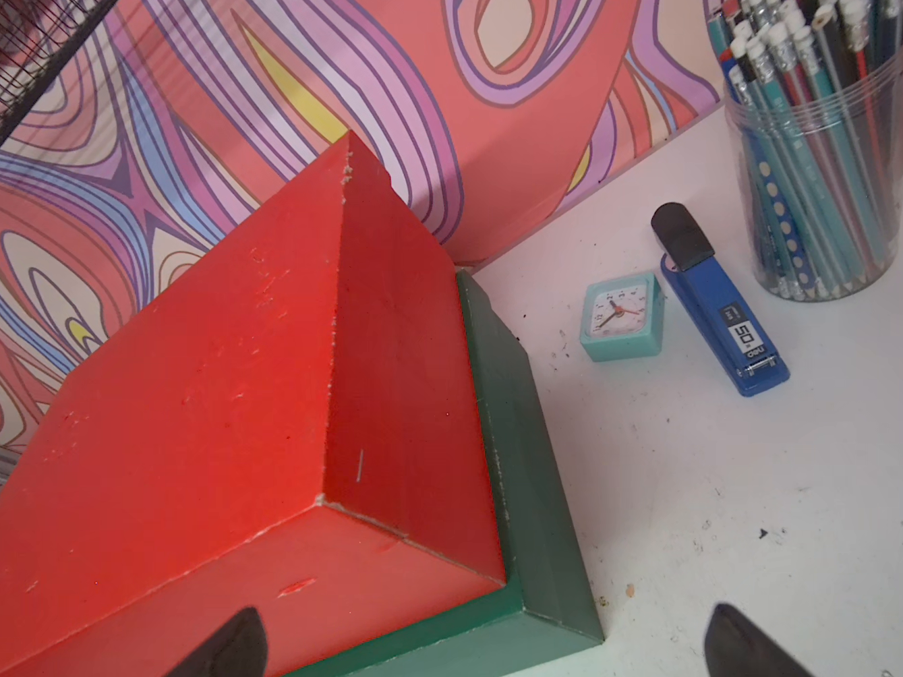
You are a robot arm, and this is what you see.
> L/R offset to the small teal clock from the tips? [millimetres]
right by 114
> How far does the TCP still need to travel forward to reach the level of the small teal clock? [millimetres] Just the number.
313
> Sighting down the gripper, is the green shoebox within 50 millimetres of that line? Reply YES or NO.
NO
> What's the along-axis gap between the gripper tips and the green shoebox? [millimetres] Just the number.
88
